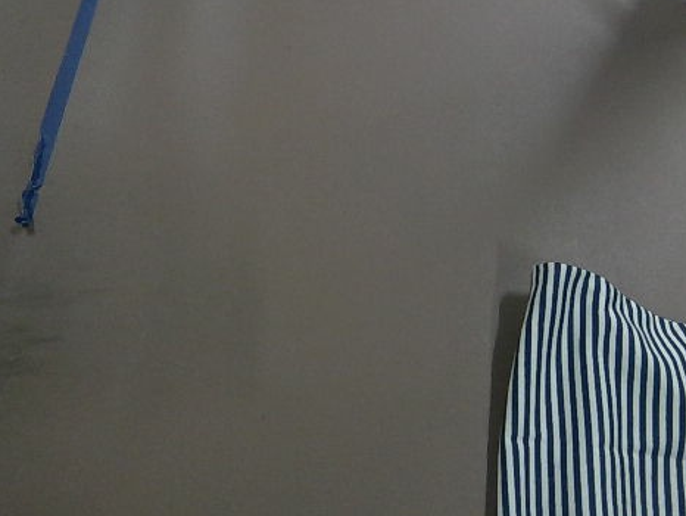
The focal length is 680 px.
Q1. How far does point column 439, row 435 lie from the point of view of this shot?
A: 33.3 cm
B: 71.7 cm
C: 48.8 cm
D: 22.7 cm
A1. A

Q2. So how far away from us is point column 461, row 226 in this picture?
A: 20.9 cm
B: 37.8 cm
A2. B

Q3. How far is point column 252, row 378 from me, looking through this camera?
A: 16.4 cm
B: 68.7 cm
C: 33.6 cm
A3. C

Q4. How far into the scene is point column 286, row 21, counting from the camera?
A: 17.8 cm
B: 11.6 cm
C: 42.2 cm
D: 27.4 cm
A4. C

